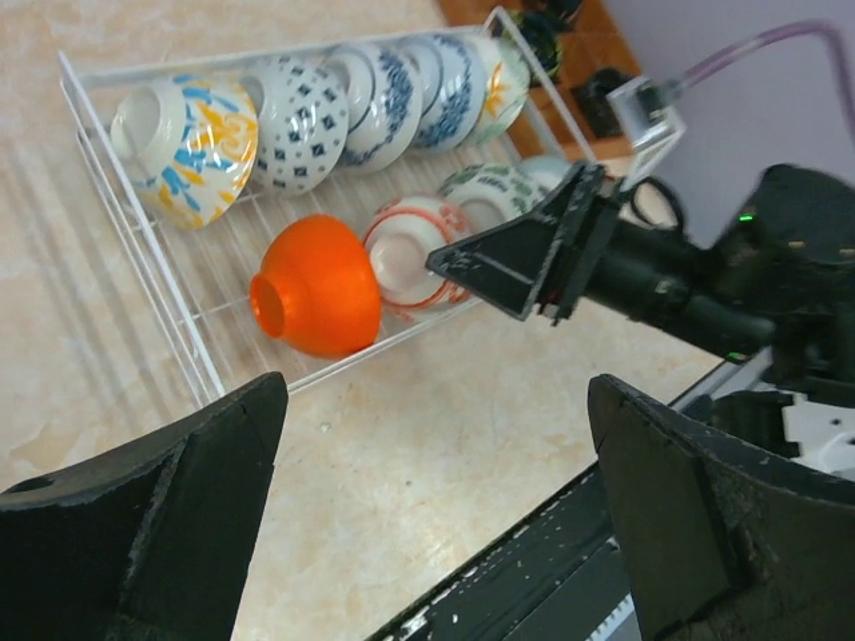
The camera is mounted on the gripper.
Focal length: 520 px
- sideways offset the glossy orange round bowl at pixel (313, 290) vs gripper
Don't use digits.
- nine centimetres left
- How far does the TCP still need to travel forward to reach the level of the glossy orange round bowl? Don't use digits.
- seventeen centimetres
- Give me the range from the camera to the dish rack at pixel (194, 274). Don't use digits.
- forty-five centimetres
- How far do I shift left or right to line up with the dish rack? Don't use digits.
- twenty-one centimetres left
